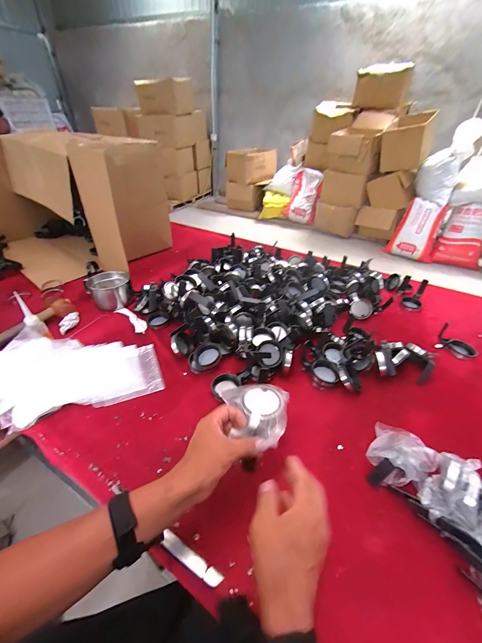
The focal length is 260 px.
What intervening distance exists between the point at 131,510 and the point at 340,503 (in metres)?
0.36

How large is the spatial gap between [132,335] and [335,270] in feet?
2.85

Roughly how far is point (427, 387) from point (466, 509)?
31.8cm

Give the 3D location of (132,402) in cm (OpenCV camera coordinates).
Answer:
(-25.4, 18.9, 61.4)

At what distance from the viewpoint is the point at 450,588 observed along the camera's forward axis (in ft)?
1.26

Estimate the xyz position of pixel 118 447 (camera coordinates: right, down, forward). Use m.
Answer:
(-0.246, 0.253, 0.526)

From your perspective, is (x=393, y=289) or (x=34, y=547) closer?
(x=34, y=547)

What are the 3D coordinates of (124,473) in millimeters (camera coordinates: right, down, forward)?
(-217, 282, 488)

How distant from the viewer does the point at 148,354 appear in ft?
2.44

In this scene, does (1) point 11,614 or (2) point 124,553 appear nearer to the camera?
(1) point 11,614

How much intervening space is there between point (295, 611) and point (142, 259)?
50.43 inches

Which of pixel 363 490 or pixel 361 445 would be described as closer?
pixel 363 490

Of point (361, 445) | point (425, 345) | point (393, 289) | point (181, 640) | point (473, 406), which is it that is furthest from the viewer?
point (393, 289)

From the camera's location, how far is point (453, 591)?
14.99 inches

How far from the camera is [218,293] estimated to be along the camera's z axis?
81.9cm

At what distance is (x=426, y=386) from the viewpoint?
687 mm

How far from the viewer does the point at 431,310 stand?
40.05 inches

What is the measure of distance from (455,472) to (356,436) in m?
0.17

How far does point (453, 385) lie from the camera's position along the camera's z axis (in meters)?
0.71

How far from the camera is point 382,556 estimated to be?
41.3 centimetres

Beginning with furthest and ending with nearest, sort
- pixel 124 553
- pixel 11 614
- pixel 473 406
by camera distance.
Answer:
pixel 473 406 → pixel 124 553 → pixel 11 614

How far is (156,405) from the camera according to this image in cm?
60.6

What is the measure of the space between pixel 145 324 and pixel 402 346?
76.3cm
